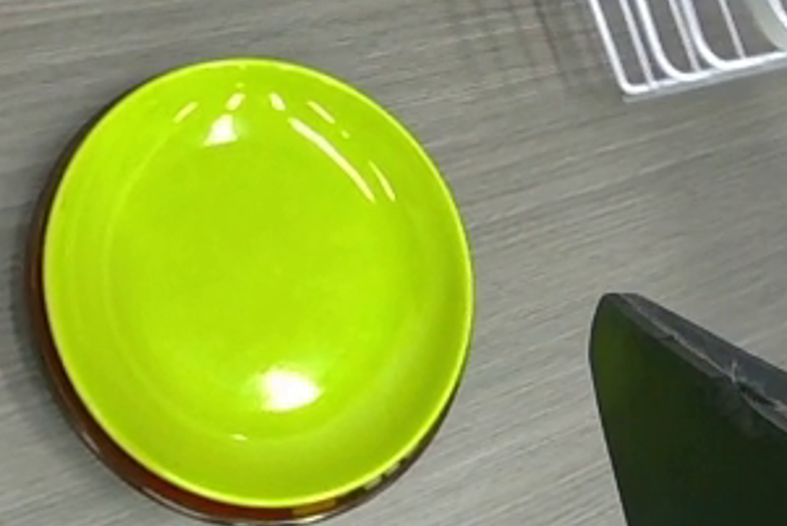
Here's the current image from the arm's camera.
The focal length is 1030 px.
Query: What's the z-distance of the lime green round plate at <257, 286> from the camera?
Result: around 35.4 cm
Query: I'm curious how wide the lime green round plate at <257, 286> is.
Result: around 15.4 cm
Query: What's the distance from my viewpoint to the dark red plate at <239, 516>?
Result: around 31.9 cm
